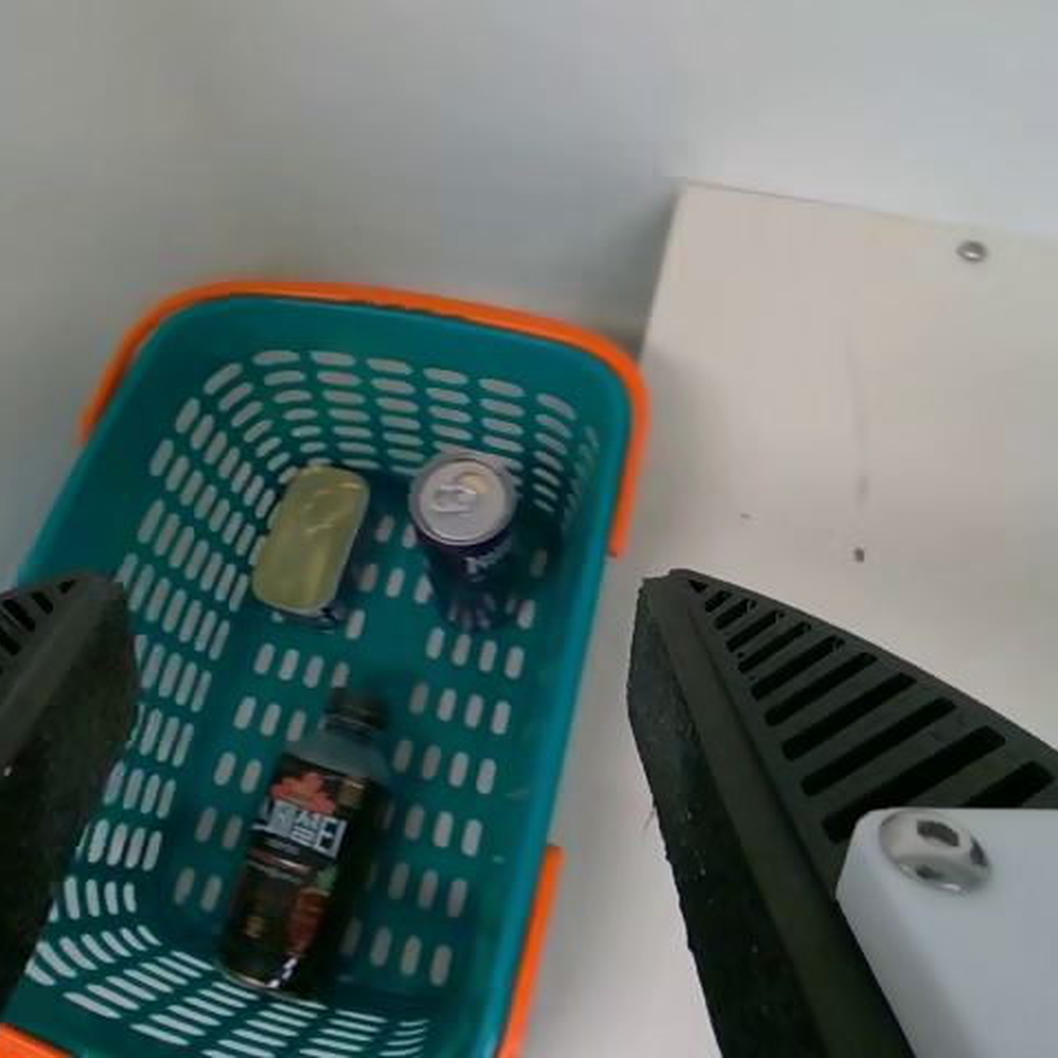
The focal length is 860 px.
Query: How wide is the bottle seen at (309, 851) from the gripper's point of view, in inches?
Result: Approx. 3 inches.
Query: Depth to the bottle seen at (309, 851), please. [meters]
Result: Approx. 0.46 meters.
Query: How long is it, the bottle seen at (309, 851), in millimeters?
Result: Approx. 156 millimeters.
